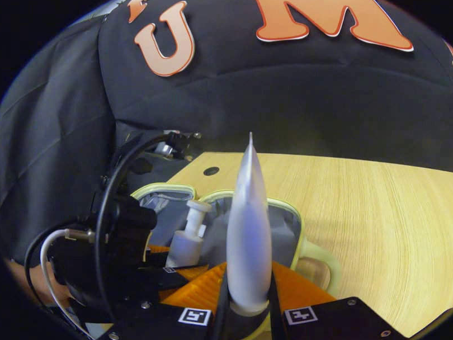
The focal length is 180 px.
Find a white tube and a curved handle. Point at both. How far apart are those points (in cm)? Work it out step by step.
White tube: pixel (249, 253), depth ≈ 9.6 cm
Curved handle: pixel (311, 251), depth ≈ 23.4 cm
Difference in the image plane ≈ 11.5 cm
Depth difference = 23.4 − 9.6 = 13.8 cm
Distance = √(difference in the image plane² + depth difference²) = √(11.5² + 13.8²) = 18.0 cm
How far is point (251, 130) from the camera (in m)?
0.51
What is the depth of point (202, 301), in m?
0.08
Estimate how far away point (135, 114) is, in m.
0.58
